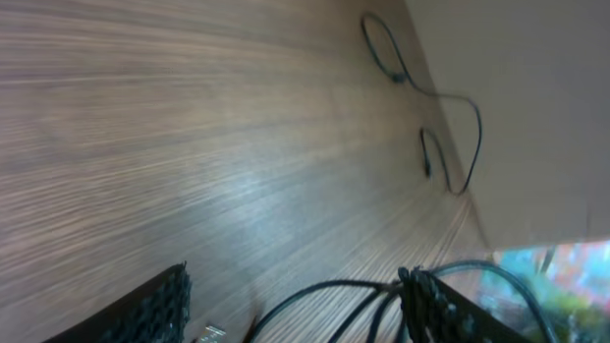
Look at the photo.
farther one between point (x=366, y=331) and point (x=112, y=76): point (x=366, y=331)
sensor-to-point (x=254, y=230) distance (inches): 11.5
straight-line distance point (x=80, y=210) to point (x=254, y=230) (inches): 5.4
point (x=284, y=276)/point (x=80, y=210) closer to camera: point (x=80, y=210)
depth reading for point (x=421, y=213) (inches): 23.3
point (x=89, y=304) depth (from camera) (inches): 7.3
